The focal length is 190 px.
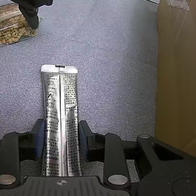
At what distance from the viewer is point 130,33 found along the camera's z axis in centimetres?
27.4

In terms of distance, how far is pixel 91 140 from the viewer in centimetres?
10.2

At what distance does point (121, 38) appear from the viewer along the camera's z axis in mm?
264

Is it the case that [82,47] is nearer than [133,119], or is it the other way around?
[133,119]

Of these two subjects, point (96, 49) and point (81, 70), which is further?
point (96, 49)

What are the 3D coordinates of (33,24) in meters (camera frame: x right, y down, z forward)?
(-0.078, -0.089, 0.211)

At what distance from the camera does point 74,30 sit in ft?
0.85

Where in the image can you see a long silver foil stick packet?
(61, 120)

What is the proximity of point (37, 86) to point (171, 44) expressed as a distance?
0.15 meters

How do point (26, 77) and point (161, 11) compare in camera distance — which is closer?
point (26, 77)

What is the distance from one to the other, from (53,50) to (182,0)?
0.17 m

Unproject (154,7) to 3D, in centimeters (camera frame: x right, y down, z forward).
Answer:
(12.0, -17.5, 34.0)

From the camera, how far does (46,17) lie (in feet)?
0.89

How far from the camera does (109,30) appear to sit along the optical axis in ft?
0.89

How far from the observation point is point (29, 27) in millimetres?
234

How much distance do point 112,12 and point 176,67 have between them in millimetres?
184

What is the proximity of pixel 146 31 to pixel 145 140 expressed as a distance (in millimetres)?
238

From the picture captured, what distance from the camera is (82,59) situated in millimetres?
228
